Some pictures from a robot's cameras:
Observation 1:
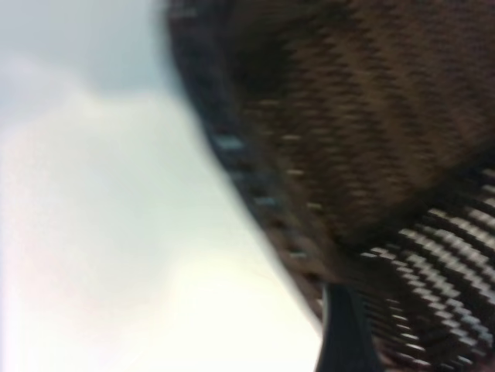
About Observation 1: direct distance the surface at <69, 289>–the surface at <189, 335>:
8.7cm.
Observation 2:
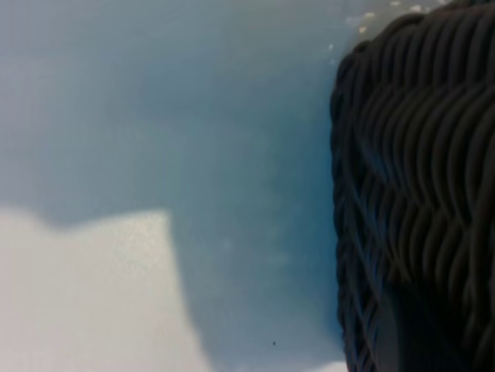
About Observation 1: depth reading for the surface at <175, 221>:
27.0cm.
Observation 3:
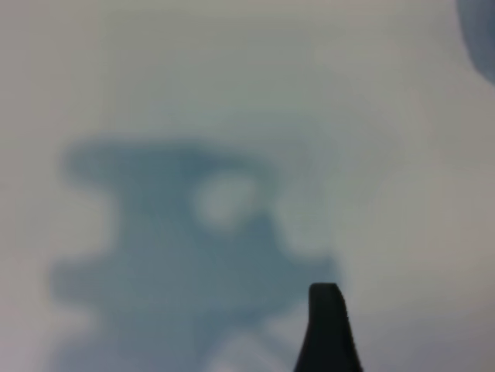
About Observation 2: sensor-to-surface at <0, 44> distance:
12.5cm.
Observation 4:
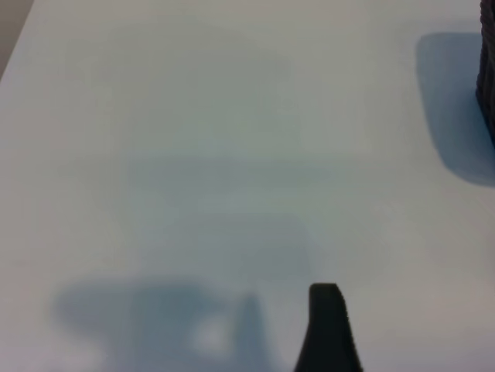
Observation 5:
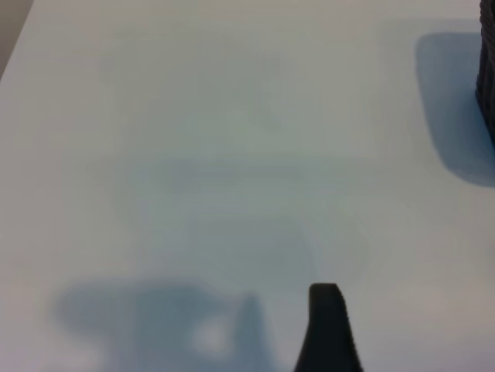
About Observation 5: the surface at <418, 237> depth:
24.9cm.
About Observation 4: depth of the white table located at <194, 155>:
27.9cm.
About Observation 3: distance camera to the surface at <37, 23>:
24.8cm.
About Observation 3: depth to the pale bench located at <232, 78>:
23.8cm.
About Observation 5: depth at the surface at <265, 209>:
25.7cm.
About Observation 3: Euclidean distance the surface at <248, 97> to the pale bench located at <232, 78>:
1.6cm.
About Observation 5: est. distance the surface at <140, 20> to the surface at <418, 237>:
28.7cm.
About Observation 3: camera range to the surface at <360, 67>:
24.1cm.
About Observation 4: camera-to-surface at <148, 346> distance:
21.3cm.
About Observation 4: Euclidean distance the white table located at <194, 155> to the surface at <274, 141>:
5.8cm.
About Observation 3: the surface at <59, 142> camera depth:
22.6cm.
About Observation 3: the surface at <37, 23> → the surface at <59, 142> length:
8.1cm.
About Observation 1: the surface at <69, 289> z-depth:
26.5cm.
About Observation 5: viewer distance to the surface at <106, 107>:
30.0cm.
